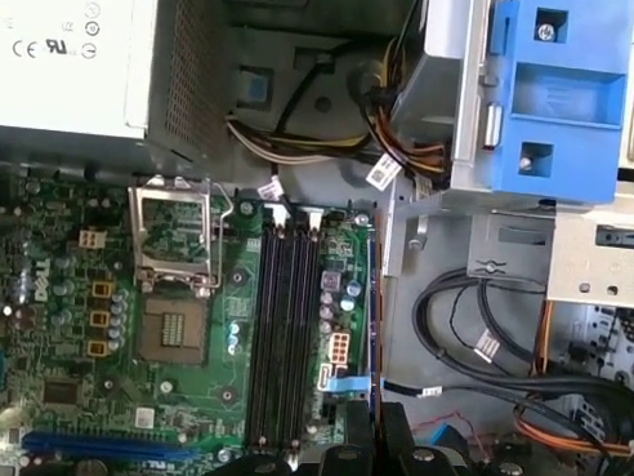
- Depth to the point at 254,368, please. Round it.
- 31 centimeters
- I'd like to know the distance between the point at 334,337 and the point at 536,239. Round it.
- 13 centimeters
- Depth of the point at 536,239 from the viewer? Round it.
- 27 centimeters
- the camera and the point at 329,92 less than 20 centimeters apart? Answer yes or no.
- no
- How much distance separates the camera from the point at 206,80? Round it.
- 25 centimeters
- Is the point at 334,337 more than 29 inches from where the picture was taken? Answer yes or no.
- no
